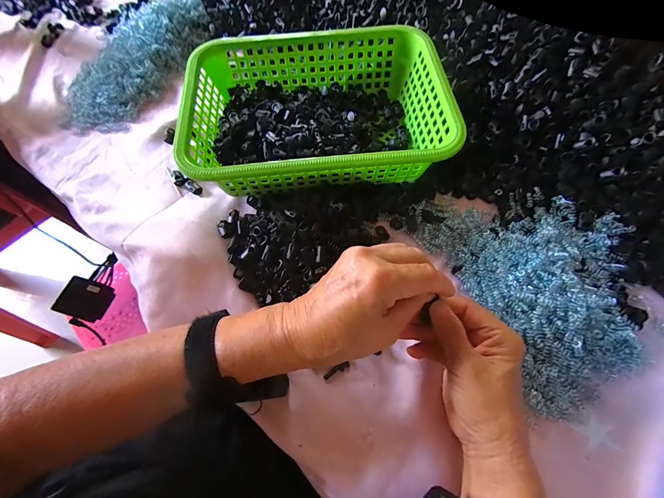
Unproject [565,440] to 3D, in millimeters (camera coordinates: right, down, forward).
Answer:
(210, 171, 269)

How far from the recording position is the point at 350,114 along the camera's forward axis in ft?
1.232

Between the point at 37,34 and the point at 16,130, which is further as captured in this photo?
the point at 37,34

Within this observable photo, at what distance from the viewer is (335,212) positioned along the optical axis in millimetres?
341

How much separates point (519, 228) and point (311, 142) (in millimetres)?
254

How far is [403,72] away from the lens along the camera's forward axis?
16.21 inches

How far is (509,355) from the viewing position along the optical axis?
9.13 inches

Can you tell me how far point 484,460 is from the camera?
0.732ft

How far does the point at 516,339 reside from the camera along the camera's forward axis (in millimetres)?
240

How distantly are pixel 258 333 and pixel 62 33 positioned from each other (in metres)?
0.681

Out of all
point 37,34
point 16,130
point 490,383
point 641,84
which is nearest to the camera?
point 490,383

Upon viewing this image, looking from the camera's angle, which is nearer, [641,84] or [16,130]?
[641,84]

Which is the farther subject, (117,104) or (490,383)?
(117,104)

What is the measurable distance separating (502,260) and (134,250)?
1.319 feet

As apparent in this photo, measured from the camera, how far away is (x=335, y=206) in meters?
0.339

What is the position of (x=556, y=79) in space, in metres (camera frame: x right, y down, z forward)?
(0.255, -0.193, 0.341)

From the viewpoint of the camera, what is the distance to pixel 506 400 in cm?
22.0

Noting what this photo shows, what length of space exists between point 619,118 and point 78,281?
0.897 meters

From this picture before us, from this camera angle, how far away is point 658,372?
28.6cm

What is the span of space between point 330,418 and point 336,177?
0.245 m

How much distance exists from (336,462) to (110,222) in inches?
14.14

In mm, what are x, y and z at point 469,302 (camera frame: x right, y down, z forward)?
(118, 46, 259)

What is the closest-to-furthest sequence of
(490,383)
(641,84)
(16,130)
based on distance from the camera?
1. (490,383)
2. (641,84)
3. (16,130)
